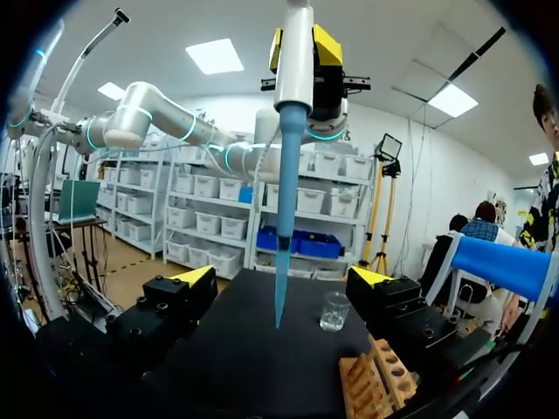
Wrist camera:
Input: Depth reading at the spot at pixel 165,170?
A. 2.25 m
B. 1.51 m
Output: A
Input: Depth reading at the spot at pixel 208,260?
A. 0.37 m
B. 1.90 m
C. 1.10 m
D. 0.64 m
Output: B
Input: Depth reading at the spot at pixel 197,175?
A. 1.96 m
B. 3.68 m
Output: A
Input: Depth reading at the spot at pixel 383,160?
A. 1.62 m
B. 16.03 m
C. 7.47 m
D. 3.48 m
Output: A
